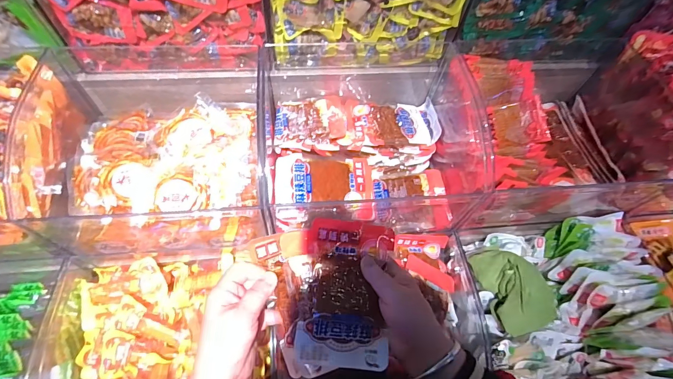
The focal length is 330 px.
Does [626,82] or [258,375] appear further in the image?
[626,82]

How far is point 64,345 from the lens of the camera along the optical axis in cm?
50.3

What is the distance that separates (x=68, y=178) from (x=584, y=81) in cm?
88.9

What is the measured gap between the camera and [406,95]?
62.8 cm

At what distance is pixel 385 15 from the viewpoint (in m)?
0.48

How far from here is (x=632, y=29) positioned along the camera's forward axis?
55.5 cm

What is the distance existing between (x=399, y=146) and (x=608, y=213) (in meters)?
0.38

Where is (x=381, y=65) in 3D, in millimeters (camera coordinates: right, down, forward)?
(74, -209, 559)

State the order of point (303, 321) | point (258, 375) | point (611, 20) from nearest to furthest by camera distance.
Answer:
point (303, 321)
point (258, 375)
point (611, 20)

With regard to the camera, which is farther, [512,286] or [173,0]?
[512,286]

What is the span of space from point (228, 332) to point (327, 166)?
10.81 inches

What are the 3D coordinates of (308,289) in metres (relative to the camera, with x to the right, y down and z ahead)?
(-0.029, 0.103, 0.343)

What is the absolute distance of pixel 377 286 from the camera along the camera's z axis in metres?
0.34

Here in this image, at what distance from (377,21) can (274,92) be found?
0.672 ft

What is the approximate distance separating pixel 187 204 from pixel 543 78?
26.35 inches

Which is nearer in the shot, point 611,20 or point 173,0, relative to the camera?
point 173,0

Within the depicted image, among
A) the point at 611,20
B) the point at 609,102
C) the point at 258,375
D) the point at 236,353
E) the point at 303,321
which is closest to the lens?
the point at 236,353

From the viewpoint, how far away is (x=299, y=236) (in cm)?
34.9

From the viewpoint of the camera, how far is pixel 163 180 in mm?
460

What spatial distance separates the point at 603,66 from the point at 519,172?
30.3 centimetres

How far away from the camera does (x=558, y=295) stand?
0.57 m

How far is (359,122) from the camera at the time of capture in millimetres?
577

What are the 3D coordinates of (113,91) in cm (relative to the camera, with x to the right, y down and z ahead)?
(-37.9, -16.5, 54.6)
